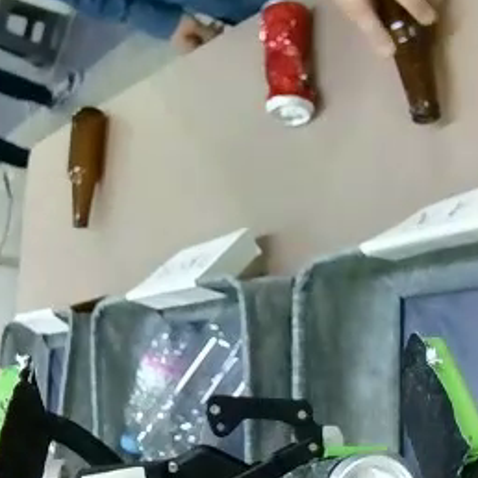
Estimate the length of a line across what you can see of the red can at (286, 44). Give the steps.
Physical size ≈ 13.6 cm
Edges: (284, 0), (291, 124)
Apparent size = √((291 - 284)² + (124 - 0)²) = 124 px
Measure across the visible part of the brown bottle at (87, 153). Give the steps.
Physical size ≈ 19.0 cm
Edges: (81, 227), (91, 107)
Apparent size = √((91 - 81)² + (227 - 107)²) = 120 px
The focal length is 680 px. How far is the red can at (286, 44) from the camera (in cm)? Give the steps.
Distance from the camera = focal length · physical size / apparent size = 680 · 13.6 / 124 = 74.6 cm
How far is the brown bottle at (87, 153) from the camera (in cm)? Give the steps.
Distance from the camera = focal length · physical size / apparent size = 680 · 19.0 / 120 = 107.7 cm
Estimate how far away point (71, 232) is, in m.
1.11
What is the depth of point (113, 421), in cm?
79.4
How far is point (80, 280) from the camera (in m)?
1.06
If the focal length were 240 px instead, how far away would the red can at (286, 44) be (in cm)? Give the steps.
Distance from the camera = focal length · physical size / apparent size = 240 · 13.6 / 124 = 26.3 cm
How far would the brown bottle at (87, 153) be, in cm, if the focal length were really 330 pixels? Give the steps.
Distance from the camera = focal length · physical size / apparent size = 330 · 19.0 / 120 = 52.2 cm
